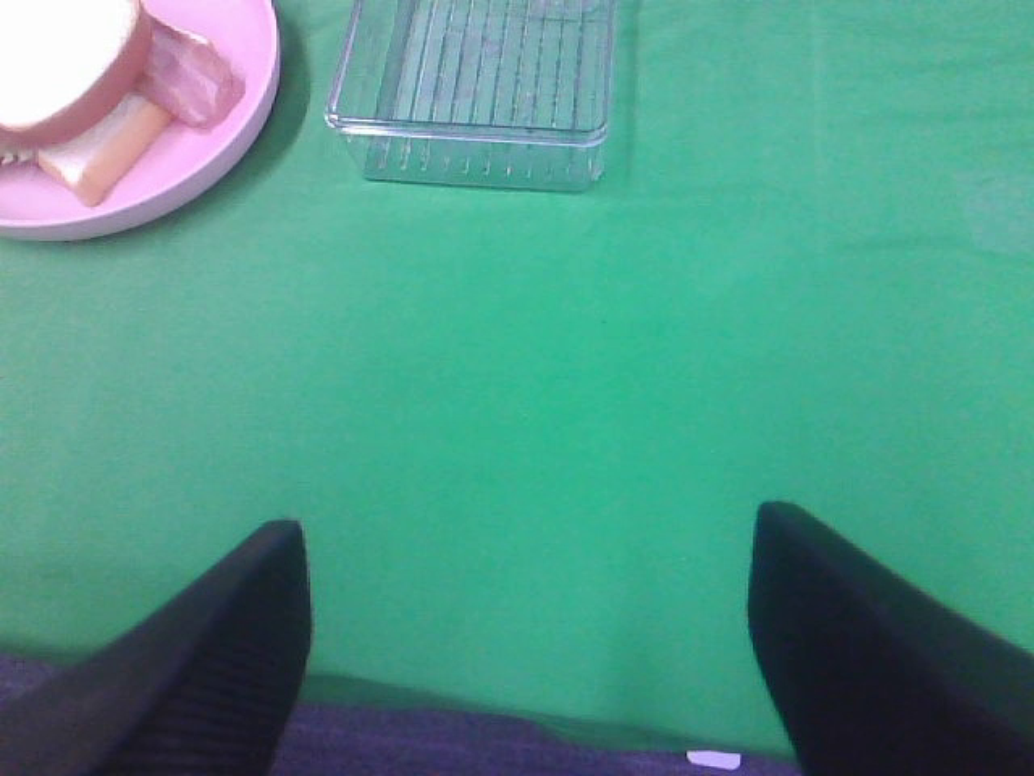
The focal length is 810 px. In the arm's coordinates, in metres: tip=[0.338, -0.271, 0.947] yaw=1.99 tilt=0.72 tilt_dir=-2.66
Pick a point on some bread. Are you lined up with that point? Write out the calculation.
Bread: at (73, 55)
Where the gripper would land if it went straight down: (532, 626)
Gap right in the image ≈ -0.213 m
Gap up in the image ≈ 0.255 m
Image right, in the arm's axes = (cos(yaw), sin(yaw)) = (cos(1.99), sin(1.99)) = (-0.407, 0.913)
Image up, in the arm's axes = (-sin(yaw), cos(yaw)) = (-0.913, -0.407)
Move = gap right × image right + gap up × image up = -0.213 × (-0.407, 0.913) + 0.255 × (-0.913, -0.407) = (-0.146, -0.298) m
New position = tip + move = (0.338, -0.271) + (-0.146, -0.298) = (0.192, -0.569) m
Length of the move = √((-0.146)² + (-0.298)²) = 0.332 m
Lined up (within 0.02 m)? 0.332 ≥ 0.02, so no
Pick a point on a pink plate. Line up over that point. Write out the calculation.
Pink plate: at (184, 160)
Where the gripper would land if it went straight down: (532, 626)
Gap right in the image ≈ -0.174 m
Gap up in the image ≈ 0.226 m
Image right, in the arm's axes = (cos(yaw), sin(yaw)) = (cos(1.99), sin(1.99)) = (-0.407, 0.913)
Image up, in the arm's axes = (-sin(yaw), cos(yaw)) = (-0.913, -0.407)
Move = gap right × image right + gap up × image up = -0.174 × (-0.407, 0.913) + 0.226 × (-0.913, -0.407) = (-0.136, -0.251) m
New position = tip + move = (0.338, -0.271) + (-0.136, -0.251) = (0.202, -0.522) m
Length of the move = √((-0.136)² + (-0.251)²) = 0.285 m
Lined up before moving (within 0.02 m)? 0.285 ≥ 0.02, so no
